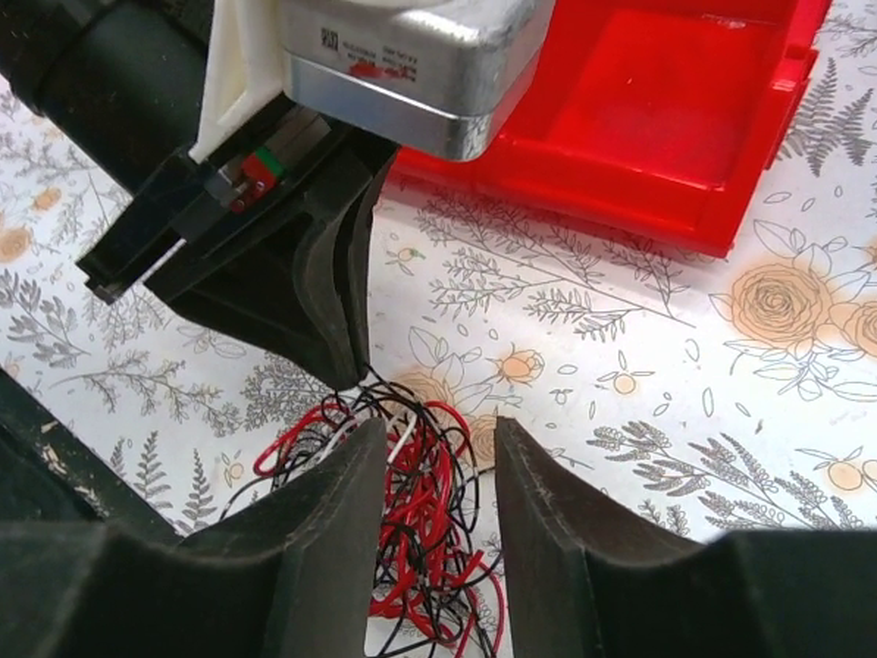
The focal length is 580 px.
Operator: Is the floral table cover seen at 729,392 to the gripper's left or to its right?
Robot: right
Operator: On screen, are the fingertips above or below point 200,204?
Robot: below
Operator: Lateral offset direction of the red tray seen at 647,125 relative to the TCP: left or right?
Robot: right
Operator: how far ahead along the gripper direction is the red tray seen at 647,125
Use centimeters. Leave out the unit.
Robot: 21.1
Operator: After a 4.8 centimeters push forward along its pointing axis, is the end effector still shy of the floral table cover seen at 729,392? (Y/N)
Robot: Y
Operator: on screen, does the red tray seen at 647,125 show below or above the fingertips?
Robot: above
